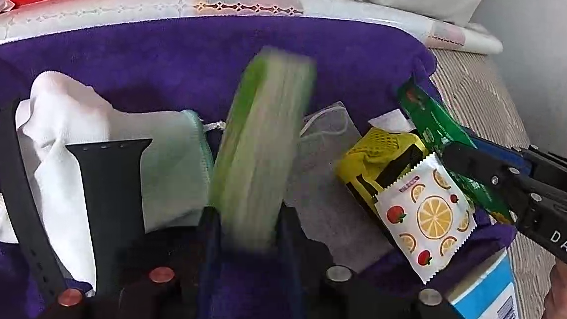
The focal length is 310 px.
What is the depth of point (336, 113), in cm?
21.0
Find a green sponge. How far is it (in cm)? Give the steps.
Pixel: (274, 91)
Edges: (233, 246), (283, 51)
Apparent size = sqrt((283 - 233)**2 + (246 - 51)**2) = 201 px
Actual size ~ 7.6 cm
Depth = focal length * actual size / apparent size = 310 * 7.6 / 201 = 11.7 cm
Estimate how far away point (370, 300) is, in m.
0.065
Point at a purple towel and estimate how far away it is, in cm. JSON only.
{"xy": [161, 63], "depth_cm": 18.5}
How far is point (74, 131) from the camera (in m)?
0.098
